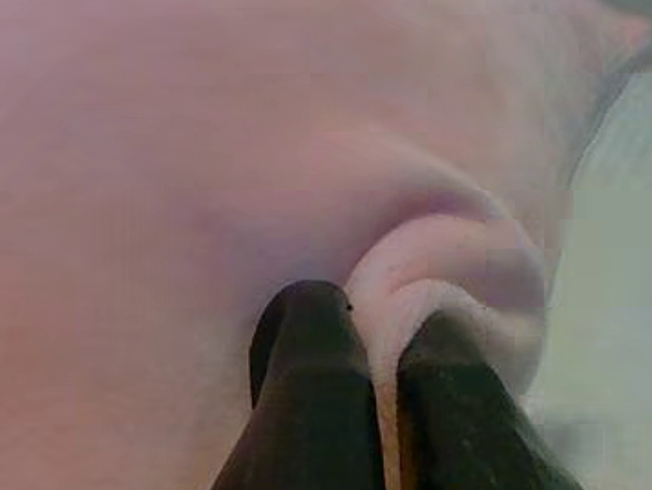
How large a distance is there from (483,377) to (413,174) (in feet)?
0.156

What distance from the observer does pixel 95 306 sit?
0.313 ft

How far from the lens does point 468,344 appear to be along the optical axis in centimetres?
7.9

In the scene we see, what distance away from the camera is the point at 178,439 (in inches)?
3.59

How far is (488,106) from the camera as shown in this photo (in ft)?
0.486

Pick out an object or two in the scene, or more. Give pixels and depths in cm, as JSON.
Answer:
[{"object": "pink pillow", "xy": [0, 207], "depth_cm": 9.7}]

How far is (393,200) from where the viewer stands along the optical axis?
11.1 centimetres

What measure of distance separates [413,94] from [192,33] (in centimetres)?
4.1

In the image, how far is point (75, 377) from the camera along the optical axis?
91mm

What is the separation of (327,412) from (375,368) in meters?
0.015

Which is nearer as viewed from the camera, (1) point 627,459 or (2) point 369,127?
(2) point 369,127

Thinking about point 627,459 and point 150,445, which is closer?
point 150,445

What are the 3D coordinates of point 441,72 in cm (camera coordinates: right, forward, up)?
(2.2, 14.3, 3.3)

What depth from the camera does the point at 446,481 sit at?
6.1 cm

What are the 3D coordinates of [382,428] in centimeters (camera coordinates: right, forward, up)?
(0.6, 7.3, -1.8)

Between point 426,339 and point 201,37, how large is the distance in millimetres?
63

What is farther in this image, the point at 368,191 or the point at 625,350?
the point at 625,350

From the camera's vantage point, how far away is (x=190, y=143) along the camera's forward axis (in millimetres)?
108
